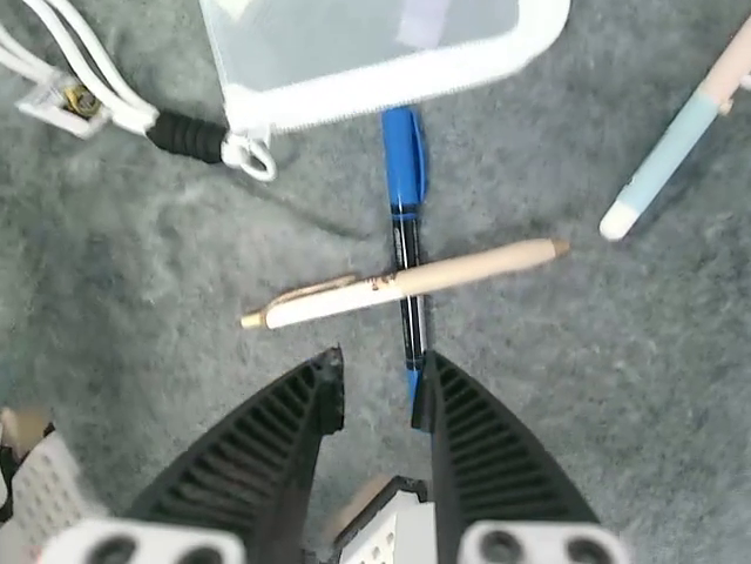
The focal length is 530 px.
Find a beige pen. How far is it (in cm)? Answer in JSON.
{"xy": [405, 282], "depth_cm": 21.9}
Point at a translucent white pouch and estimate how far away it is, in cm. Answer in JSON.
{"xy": [364, 47], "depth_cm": 21.5}
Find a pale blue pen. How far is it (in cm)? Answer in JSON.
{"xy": [675, 147], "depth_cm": 20.8}
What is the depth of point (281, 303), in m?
0.237
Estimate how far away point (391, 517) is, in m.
0.262
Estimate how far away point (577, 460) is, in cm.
25.2
